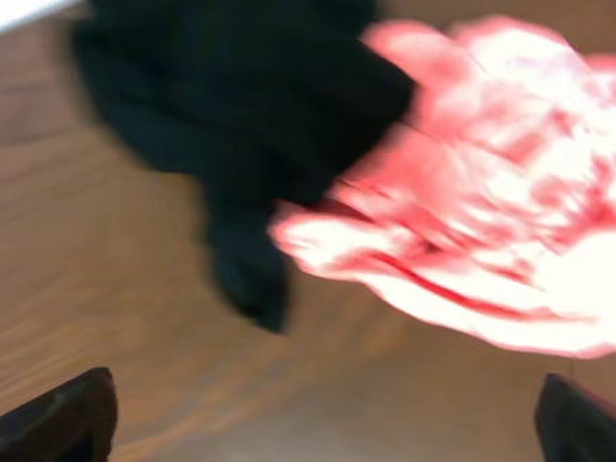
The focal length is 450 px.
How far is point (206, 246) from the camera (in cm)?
30.2
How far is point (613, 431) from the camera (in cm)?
7.1
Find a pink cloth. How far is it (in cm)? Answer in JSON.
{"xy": [544, 219], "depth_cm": 27.2}
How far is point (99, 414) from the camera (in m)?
0.089
